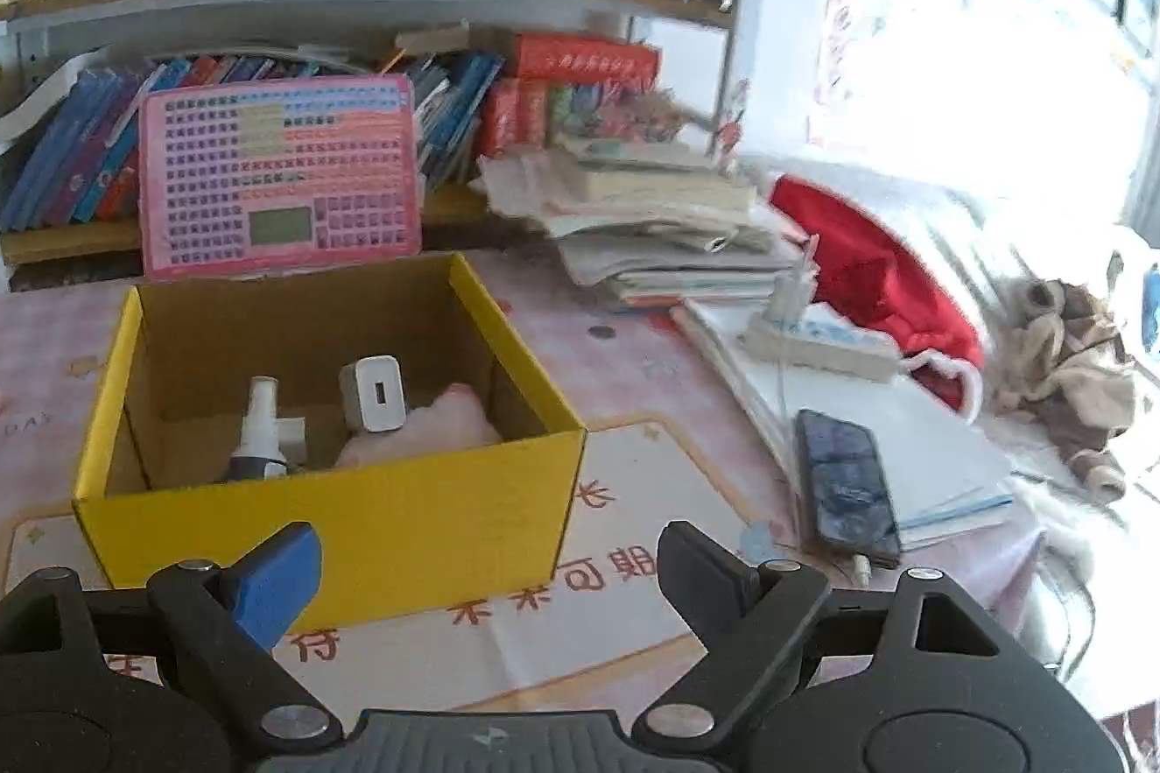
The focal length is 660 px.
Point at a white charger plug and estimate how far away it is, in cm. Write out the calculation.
Pixel: (375, 394)
Edges: (367, 357), (379, 433)
Apparent size = sqrt((379 - 367)^2 + (433 - 357)^2) = 77 px
Actual size ≈ 4.5 cm
Depth = focal length * actual size / apparent size = 660 * 4.5 / 77 = 38.6 cm
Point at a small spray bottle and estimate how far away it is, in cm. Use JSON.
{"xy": [259, 429], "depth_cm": 35.4}
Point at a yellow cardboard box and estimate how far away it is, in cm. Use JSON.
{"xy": [333, 512], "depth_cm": 28.3}
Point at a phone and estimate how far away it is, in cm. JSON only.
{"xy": [846, 486], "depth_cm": 43.0}
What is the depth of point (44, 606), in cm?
7.0
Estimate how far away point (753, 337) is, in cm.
59.5
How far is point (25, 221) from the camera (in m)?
0.661
